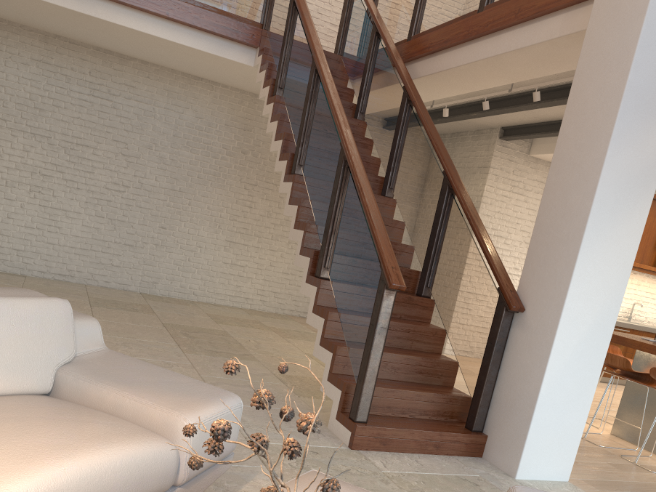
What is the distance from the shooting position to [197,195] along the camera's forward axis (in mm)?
8734

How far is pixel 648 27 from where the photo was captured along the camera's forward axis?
3.77 metres

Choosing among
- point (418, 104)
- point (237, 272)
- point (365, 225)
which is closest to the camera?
point (365, 225)

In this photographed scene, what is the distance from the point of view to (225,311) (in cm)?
845

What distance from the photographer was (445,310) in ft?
15.6

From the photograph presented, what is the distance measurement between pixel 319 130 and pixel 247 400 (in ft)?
7.48

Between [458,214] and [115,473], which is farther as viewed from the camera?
[458,214]

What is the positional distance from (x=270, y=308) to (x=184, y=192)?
2.01 meters

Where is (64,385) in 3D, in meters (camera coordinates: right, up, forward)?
(-1.07, -0.56, 2.50)

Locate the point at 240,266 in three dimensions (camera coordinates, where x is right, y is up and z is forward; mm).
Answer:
(-1240, -294, 9028)

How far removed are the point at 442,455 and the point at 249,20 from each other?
5254 mm

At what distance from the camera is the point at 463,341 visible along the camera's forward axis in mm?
4483

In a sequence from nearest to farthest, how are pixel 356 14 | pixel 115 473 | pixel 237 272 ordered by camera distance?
1. pixel 115 473
2. pixel 356 14
3. pixel 237 272

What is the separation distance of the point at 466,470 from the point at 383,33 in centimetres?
450

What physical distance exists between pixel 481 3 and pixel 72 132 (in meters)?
5.03

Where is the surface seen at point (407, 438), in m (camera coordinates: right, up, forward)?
(0.50, -1.21, 3.87)

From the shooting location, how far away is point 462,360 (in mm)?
4451

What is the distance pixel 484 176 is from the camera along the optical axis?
8.65 meters

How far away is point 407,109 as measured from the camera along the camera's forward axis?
5.95m

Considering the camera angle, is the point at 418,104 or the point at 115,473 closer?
the point at 115,473

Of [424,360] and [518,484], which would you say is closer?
[518,484]

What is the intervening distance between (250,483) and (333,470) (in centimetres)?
57

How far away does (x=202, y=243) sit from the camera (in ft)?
28.9
